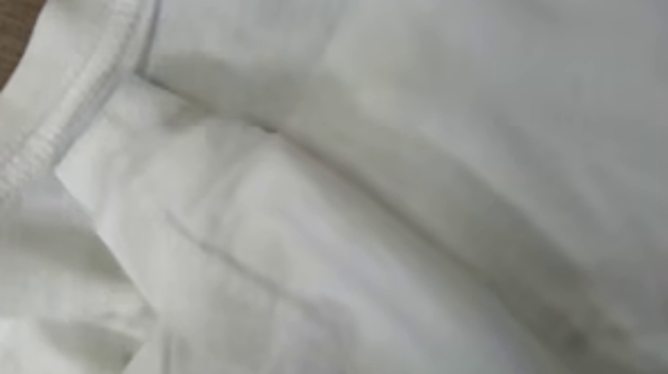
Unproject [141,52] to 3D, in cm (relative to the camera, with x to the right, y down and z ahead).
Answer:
(-4.6, -3.2, 17.0)

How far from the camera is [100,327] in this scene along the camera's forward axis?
184mm

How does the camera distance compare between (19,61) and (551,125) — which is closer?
(19,61)

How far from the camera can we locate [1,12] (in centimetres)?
16.4

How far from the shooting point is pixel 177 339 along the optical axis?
0.576 feet

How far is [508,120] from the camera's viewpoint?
186 millimetres

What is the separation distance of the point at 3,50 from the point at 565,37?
0.131 m

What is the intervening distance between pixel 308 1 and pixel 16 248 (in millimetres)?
95

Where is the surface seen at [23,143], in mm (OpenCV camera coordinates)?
(-76, -11, 172)

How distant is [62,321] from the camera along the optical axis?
184mm

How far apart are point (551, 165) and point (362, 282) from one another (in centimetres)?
5.6

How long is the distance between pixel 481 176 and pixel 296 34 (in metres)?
0.057

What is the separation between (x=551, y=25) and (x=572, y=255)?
0.058 m

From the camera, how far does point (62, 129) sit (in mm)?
173

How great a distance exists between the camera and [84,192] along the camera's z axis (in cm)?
17.7

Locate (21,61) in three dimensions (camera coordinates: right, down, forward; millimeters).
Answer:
(-74, -30, 167)

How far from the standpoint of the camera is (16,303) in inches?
7.19

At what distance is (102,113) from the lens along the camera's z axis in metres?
0.173

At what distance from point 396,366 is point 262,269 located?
4.0 centimetres
